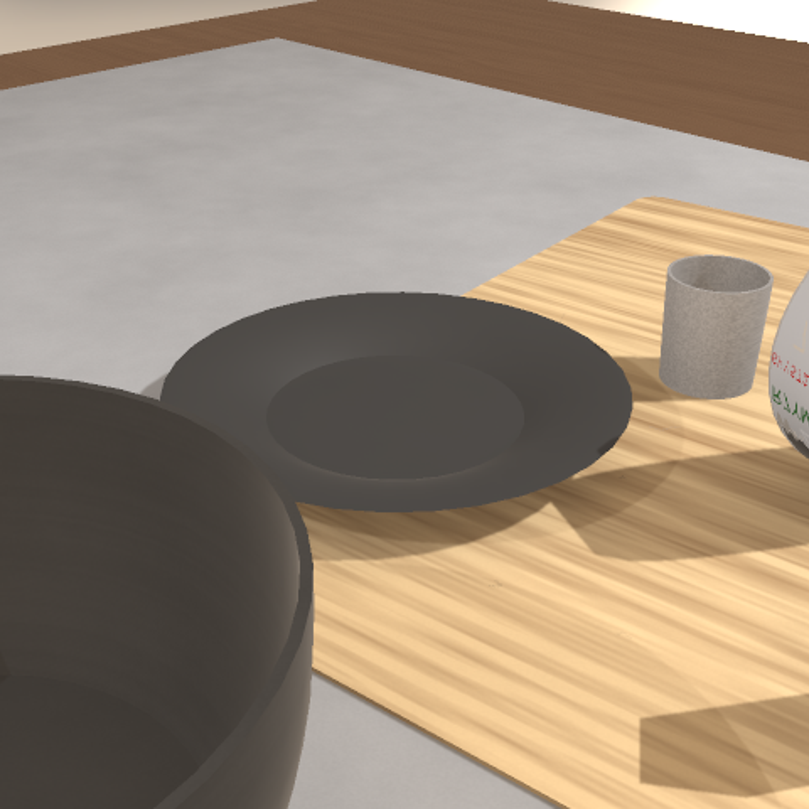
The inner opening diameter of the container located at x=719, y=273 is 3 centimeters.
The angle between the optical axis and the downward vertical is 62 degrees.
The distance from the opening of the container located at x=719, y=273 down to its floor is 3 centimeters.
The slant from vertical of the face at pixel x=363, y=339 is 61 degrees.
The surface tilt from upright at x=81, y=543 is 15 degrees.
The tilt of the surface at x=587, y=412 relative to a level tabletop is 12 degrees.
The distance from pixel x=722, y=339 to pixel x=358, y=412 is 12 centimeters.
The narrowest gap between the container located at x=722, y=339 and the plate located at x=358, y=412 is 2 centimeters.
